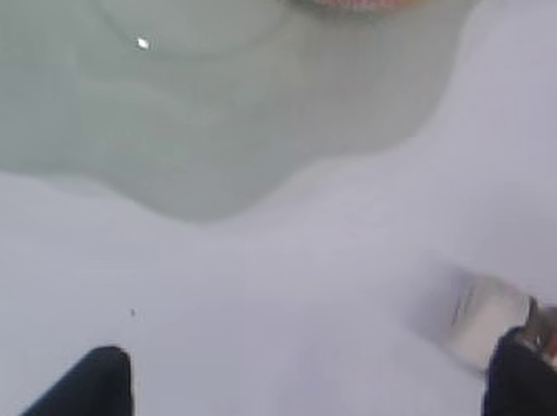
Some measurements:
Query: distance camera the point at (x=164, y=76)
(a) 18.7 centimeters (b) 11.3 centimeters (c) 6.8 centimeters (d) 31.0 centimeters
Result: d
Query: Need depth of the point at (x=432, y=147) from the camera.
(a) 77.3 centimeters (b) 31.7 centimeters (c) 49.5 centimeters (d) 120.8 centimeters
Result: b
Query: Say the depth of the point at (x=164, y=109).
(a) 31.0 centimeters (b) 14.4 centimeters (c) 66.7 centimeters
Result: a
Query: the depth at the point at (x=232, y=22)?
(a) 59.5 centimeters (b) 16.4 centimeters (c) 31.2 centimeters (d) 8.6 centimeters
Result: c
